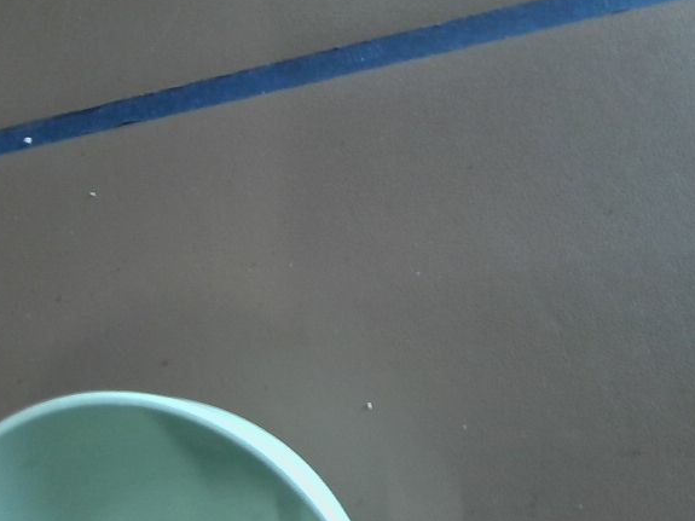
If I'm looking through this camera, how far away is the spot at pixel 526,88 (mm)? The range from the camera to the spot at pixel 526,88 is 181 millimetres.
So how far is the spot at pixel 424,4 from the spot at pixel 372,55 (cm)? In the real scene, the spot at pixel 424,4 and the spot at pixel 372,55 are separated by 2.4 centimetres, point to point.
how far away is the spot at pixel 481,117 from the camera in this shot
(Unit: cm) Measured from the camera, the spot at pixel 481,117 is 18.3 centimetres away.
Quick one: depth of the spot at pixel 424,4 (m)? The camera sees the spot at pixel 424,4 at a depth of 0.189 metres.
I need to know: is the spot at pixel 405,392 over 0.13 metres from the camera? Yes
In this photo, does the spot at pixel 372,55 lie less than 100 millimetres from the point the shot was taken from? No
